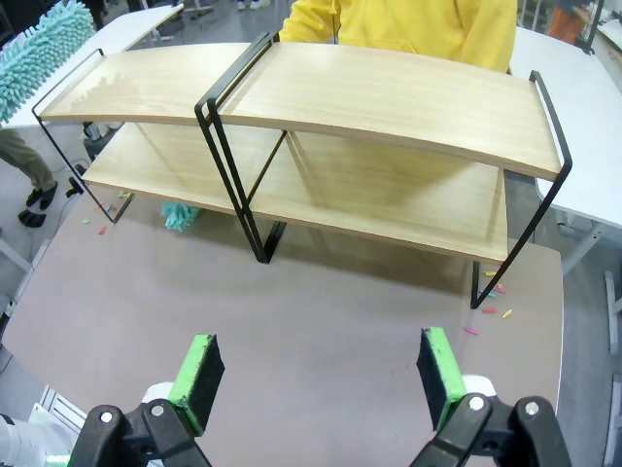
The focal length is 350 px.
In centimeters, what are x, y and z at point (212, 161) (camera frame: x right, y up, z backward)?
(-17.8, 14.1, -60.4)

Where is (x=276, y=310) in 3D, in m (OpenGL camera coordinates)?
(-0.062, -0.124, -0.611)

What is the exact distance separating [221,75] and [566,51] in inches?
61.30

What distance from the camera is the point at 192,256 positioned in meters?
0.689

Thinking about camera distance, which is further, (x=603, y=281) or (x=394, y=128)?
(x=603, y=281)

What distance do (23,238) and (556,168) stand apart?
9.350ft

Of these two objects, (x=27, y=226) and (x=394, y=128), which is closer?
(x=394, y=128)

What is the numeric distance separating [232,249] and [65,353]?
43.2cm

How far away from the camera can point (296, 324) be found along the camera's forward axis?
0.595m

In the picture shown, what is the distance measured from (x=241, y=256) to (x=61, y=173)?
2449 mm

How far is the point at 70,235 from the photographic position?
0.750 meters

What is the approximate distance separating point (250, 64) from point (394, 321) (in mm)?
461

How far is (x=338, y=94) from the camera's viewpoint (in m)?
0.382

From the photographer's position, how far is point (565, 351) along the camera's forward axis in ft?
3.985

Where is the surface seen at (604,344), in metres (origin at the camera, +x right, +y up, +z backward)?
(1.375, -0.490, -1.188)

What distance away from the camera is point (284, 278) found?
2.114ft

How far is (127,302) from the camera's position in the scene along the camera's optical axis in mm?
641

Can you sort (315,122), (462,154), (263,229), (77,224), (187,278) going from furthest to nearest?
(77,224) → (263,229) → (187,278) → (315,122) → (462,154)

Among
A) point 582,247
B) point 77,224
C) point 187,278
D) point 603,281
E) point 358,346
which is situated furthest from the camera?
point 603,281

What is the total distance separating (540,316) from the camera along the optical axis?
54.8 cm

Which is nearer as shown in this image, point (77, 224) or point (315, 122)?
point (315, 122)

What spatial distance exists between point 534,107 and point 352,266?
413 mm

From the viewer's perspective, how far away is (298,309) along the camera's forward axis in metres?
0.609
